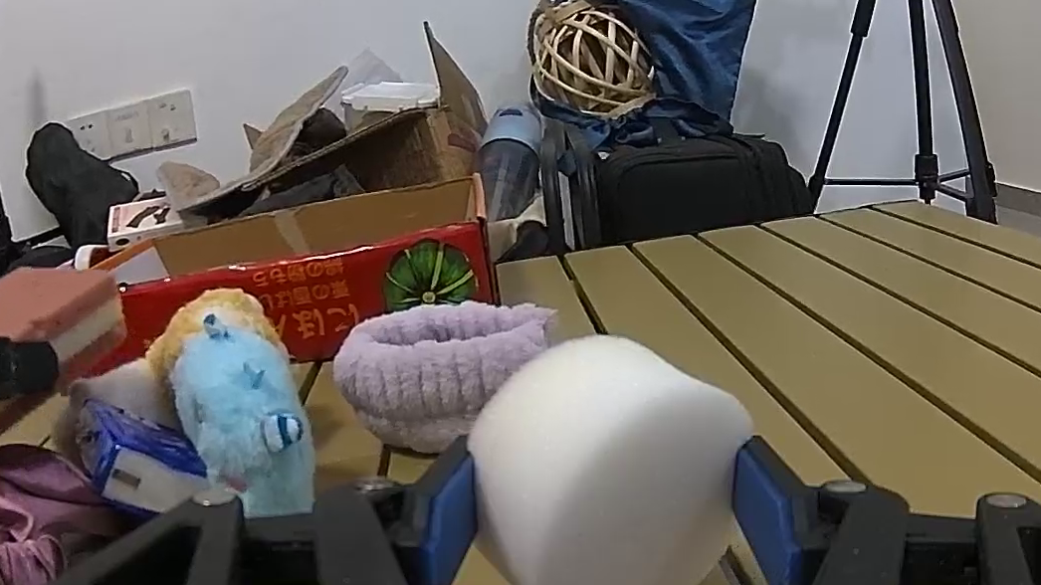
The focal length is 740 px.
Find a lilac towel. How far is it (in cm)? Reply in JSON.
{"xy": [419, 370], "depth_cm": 28.4}
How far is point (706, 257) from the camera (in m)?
0.57
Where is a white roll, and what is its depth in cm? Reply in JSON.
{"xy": [601, 452], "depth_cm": 11.6}
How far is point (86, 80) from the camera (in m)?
1.02
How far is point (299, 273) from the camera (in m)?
0.42
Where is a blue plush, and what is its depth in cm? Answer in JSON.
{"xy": [237, 397], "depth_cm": 22.4}
